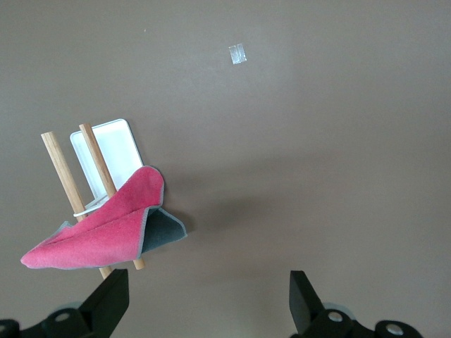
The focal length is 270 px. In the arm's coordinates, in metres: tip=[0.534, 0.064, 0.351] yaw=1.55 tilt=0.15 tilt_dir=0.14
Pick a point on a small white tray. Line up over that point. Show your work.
Small white tray: pixel (113, 135)
Going straight down, the gripper lands at: (217, 161)
Offset right in the image ≈ -0.185 m
Offset up in the image ≈ 0.053 m
Image right, in the arm's axes = (cos(yaw), sin(yaw)) = (cos(1.55), sin(1.55)) = (0.021, 1.000)
Image up, in the arm's axes = (-sin(yaw), cos(yaw)) = (-1.000, 0.021)
Move = offset right × image right + offset up × image up = -0.185 × (0.021, 1.000) + 0.053 × (-1.000, 0.021) = (-0.057, -0.184) m
Target = tip + move = (0.534, 0.064) + (-0.057, -0.184) = (0.477, -0.120) m
Distance to move = √((-0.057)² + (-0.184)²) = 0.193 m
Lined up already (within 0.02 m)? 0.193 ≥ 0.02, so no
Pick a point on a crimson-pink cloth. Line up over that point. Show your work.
Crimson-pink cloth: pixel (107, 239)
Going straight down, the gripper lands at: (217, 161)
Offset right in the image ≈ -0.151 m
Offset up in the image ≈ -0.074 m
Image right, in the arm's axes = (cos(yaw), sin(yaw)) = (cos(1.55), sin(1.55)) = (0.021, 1.000)
Image up, in the arm's axes = (-sin(yaw), cos(yaw)) = (-1.000, 0.021)
Move = offset right × image right + offset up × image up = -0.151 × (0.021, 1.000) + (-0.074) × (-1.000, 0.021) = (0.071, -0.153) m
Target = tip + move = (0.534, 0.064) + (0.071, -0.153) = (0.605, -0.089) m
Distance to move = √(0.071² + (-0.153)²) = 0.169 m
Lined up already (within 0.02 m)? 0.169 ≥ 0.02, so no
